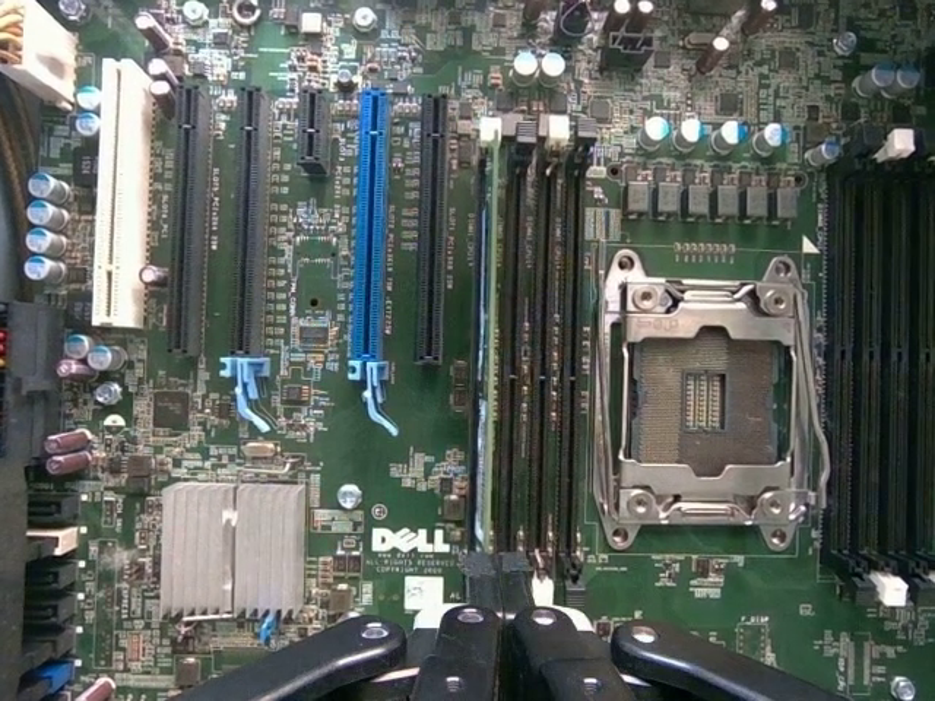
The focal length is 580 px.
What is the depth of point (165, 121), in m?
0.199
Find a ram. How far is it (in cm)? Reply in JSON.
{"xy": [482, 336], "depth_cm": 18.1}
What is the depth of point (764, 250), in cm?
20.4
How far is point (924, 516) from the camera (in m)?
0.202
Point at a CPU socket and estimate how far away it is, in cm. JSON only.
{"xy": [709, 387], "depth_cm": 20.0}
